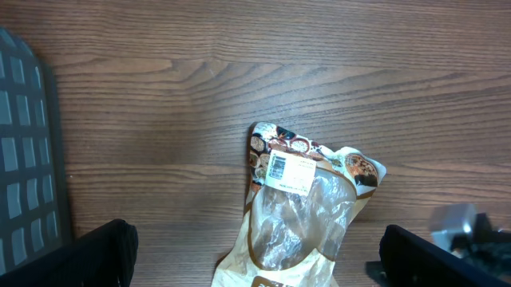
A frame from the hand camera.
How much further along its pointing direction must the tool tip go to reach the level of the white barcode label near (291, 168)? Report lengths in cm.
Roughly 16.1 centimetres ahead of the tips.
How much further along its pointing direction must the tool tip go to reach the level of the snack bag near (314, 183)? Report lengths in cm.
Roughly 15.5 centimetres ahead of the tips.
Left/right offset of the snack bag with respect to the end effector? Report lengths in cm.
My estimate is 6.1 centimetres right.
